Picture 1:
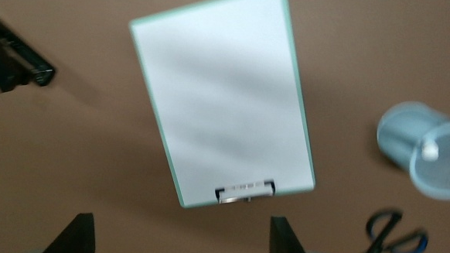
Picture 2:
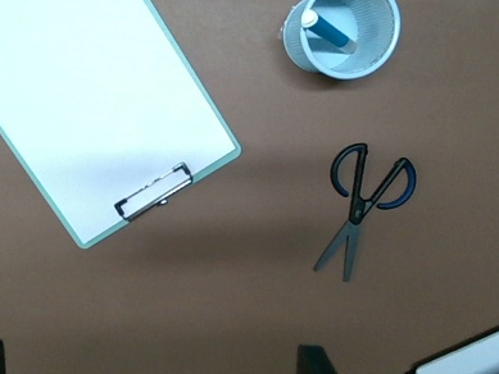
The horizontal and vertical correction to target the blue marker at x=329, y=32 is 14.6 cm right and 15.9 cm up.
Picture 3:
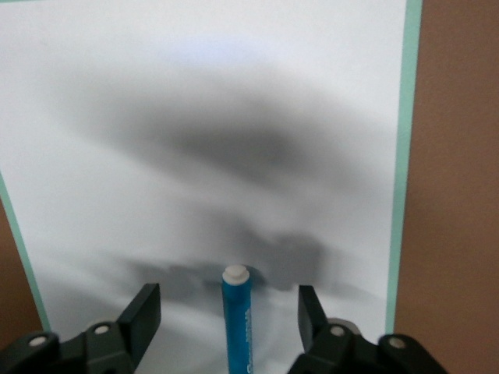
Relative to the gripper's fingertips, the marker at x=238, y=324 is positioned 0.3 cm right, 1.9 cm down and 0.7 cm forward.
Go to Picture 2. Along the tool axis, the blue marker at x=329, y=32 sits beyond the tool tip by 32.0 cm.
